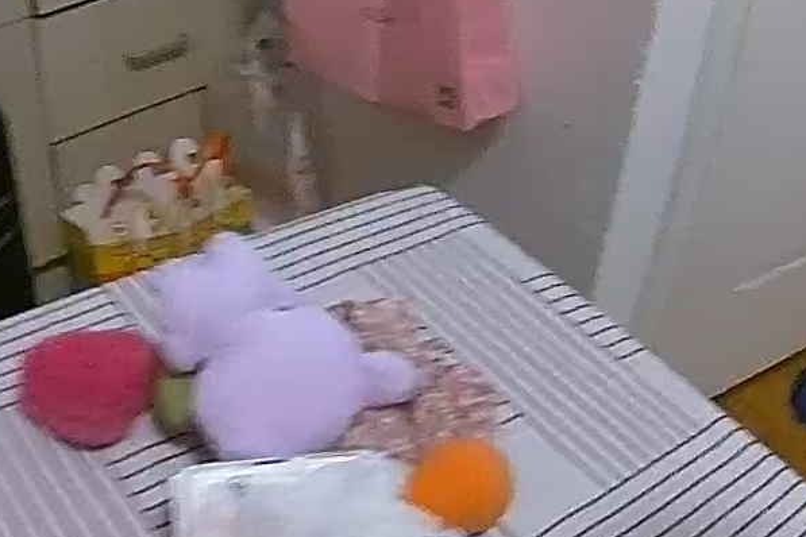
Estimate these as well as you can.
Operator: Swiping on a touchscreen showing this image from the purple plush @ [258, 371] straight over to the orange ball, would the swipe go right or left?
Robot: right
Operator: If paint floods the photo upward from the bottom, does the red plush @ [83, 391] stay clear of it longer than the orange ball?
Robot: yes
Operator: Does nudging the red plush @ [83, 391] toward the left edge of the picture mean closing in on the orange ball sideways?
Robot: no
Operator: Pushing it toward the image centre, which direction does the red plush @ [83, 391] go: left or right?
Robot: right
